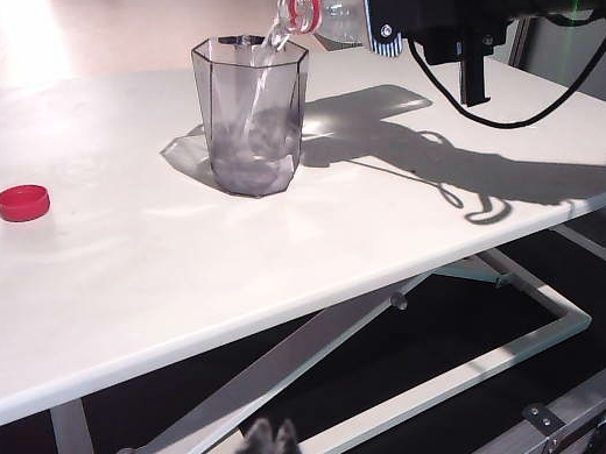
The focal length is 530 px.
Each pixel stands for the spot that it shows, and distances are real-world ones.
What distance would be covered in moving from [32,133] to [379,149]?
316 mm

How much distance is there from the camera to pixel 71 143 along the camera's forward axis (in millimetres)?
477

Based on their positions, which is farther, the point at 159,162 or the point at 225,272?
the point at 159,162

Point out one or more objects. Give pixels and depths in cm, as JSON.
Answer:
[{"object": "mug", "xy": [251, 126], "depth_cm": 37.4}, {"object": "small red cap", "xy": [22, 201], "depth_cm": 37.0}]

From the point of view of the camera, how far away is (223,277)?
1.070 ft

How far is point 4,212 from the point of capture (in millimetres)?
367

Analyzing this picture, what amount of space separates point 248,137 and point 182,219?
7.5 centimetres

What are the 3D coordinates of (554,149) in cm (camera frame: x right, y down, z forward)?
(24.2, -7.5, 50.3)

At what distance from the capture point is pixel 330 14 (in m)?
0.388

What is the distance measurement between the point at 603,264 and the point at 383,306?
0.447 m

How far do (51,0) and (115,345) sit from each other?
4715mm

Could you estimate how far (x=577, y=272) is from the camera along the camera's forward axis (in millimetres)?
757

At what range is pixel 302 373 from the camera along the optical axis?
51.1 cm

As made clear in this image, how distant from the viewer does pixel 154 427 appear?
50.3cm

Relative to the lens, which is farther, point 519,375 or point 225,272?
point 519,375

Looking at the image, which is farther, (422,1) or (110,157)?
(110,157)

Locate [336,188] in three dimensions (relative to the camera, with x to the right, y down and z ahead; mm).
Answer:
(27, -32, 426)

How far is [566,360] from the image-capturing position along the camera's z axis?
618mm
